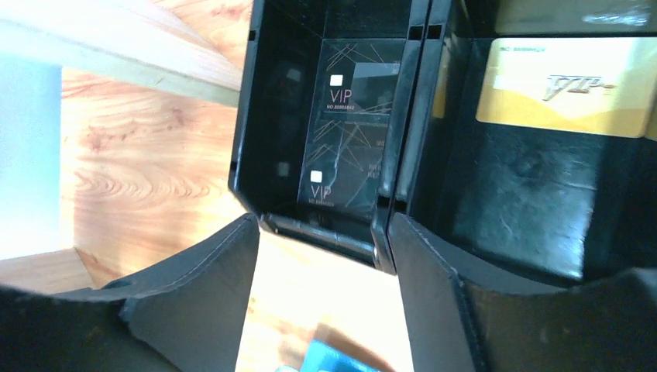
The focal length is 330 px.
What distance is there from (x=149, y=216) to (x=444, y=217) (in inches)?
13.99

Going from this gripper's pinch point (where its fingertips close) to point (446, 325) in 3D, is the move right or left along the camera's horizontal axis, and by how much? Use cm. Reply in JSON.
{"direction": "right", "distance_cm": 3.6}

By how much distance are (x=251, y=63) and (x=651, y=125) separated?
0.791ft

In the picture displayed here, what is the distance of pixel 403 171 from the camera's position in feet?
0.577

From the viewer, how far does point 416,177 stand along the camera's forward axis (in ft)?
0.572

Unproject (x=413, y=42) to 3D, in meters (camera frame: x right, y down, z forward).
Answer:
(0.046, -0.074, 0.173)

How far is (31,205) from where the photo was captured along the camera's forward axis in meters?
0.541

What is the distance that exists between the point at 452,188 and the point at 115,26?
0.256m

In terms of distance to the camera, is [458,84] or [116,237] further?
[116,237]

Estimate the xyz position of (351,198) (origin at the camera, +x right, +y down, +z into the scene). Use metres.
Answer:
(0.021, 0.012, 0.273)

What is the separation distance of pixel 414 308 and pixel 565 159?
160 mm

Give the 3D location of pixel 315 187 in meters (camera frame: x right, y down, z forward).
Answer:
(-0.008, 0.003, 0.290)

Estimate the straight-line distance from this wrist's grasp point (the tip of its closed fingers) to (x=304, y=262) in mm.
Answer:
162

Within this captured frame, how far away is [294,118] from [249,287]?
0.562ft

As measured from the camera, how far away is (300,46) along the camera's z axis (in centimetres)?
26.1

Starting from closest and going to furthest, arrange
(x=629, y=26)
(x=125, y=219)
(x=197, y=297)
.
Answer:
(x=197, y=297)
(x=629, y=26)
(x=125, y=219)

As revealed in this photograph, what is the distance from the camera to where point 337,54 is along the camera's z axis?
0.912 feet

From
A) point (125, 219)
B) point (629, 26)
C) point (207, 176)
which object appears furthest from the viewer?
point (125, 219)

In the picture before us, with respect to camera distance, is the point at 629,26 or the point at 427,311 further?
the point at 629,26

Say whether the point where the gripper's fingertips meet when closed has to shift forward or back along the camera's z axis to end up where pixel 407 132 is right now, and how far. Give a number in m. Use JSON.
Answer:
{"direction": "forward", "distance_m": 0.026}

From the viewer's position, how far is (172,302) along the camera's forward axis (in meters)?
0.068

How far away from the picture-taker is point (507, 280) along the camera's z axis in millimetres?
76

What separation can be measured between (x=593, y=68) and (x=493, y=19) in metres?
0.065

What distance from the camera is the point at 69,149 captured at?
0.517 m

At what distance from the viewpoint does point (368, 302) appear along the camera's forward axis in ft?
0.891

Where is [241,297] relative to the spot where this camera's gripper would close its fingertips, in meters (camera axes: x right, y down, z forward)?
(-0.024, 0.023, -0.030)

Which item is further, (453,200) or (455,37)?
(453,200)
